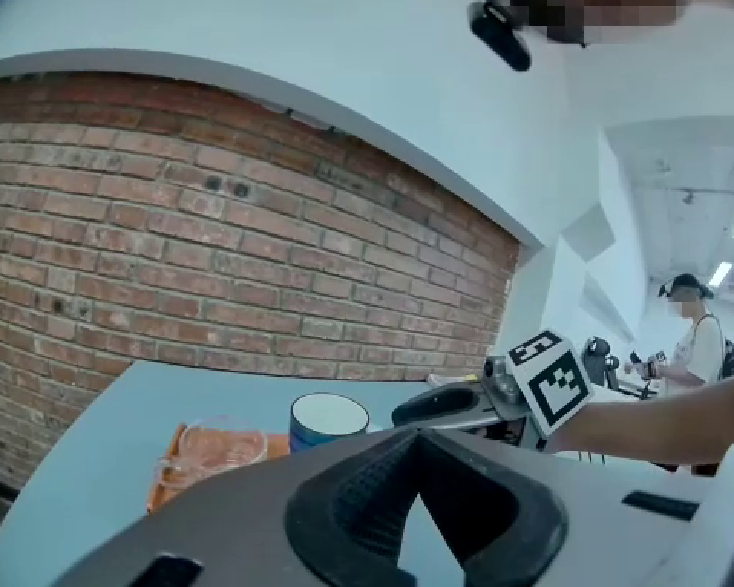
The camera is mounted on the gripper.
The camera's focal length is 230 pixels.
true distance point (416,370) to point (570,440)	61.4 cm
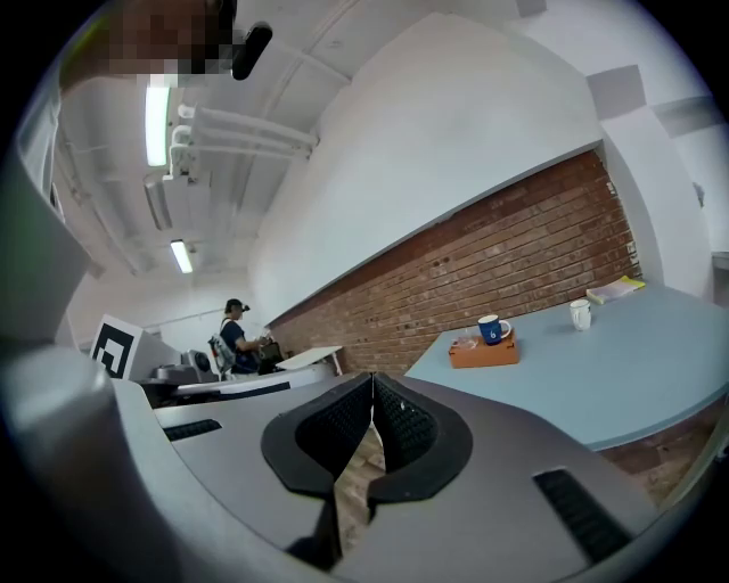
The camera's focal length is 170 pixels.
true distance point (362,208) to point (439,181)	56.7 cm
